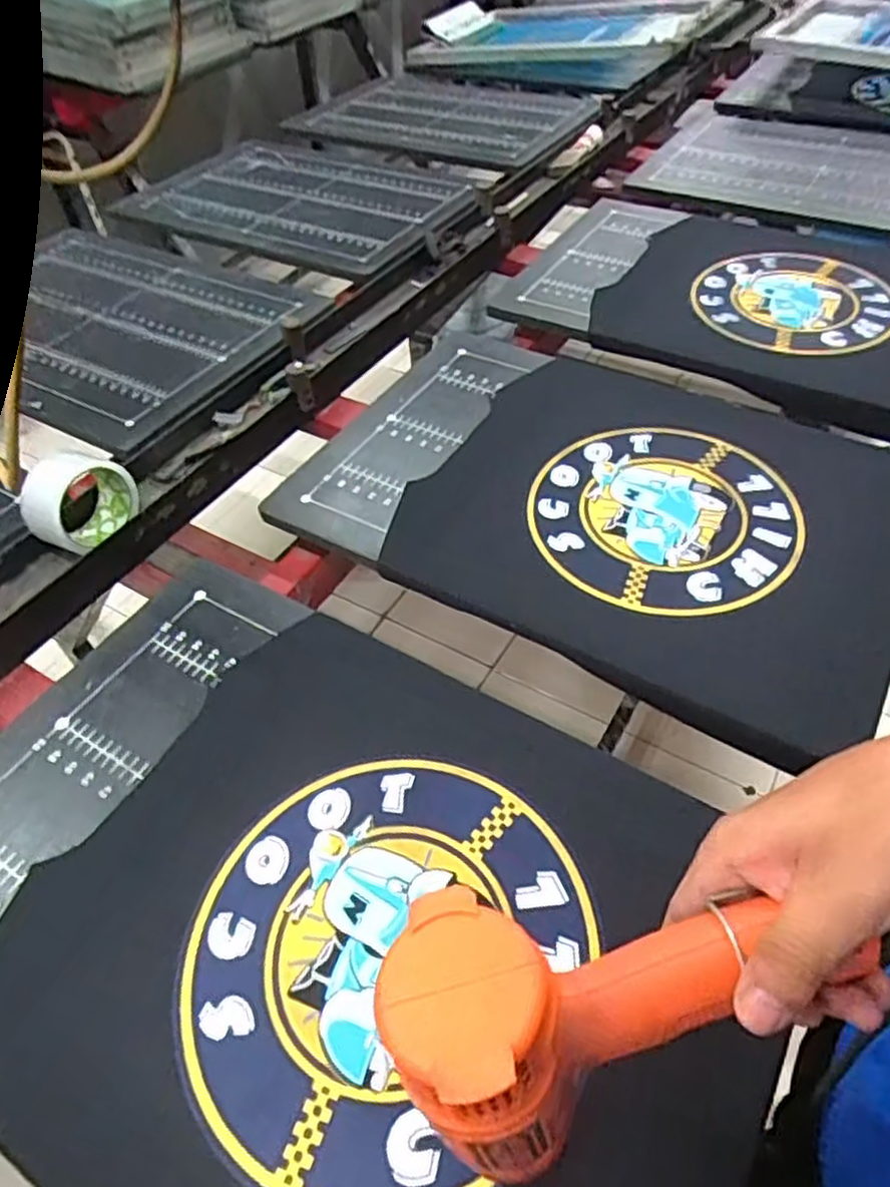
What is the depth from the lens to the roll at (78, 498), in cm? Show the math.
Edges: (17, 502), (139, 502)
True span parallel to the image plane ≈ 12.2 cm
Span in pixels = 139 - 17 = 122 px
Focal length ≈ 720 px
Distance = focal length · true span / span in pixels = 720 · 12.2 / 122 = 72.0 cm
